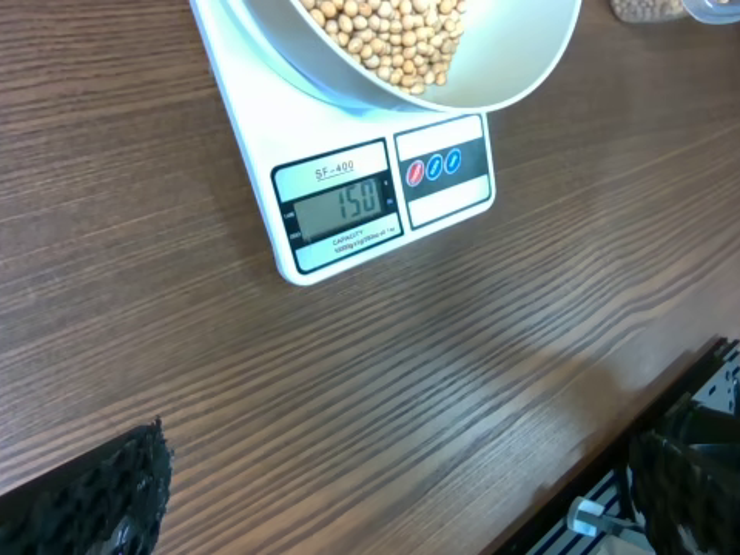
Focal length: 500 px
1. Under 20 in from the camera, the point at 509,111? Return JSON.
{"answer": true}
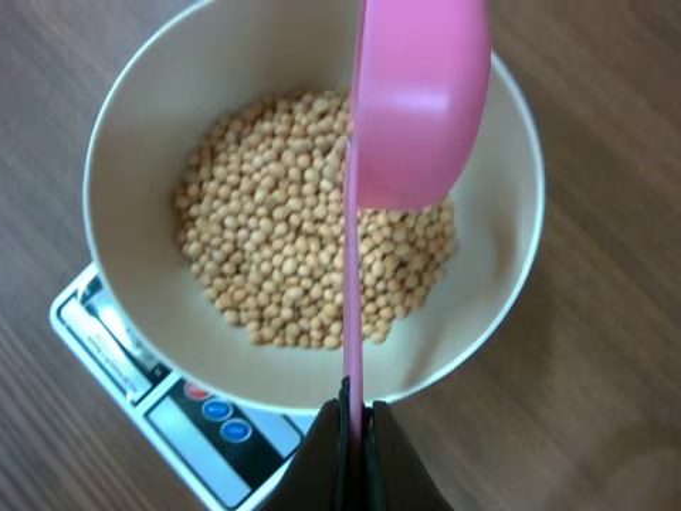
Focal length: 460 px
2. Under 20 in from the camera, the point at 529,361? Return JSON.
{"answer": true}
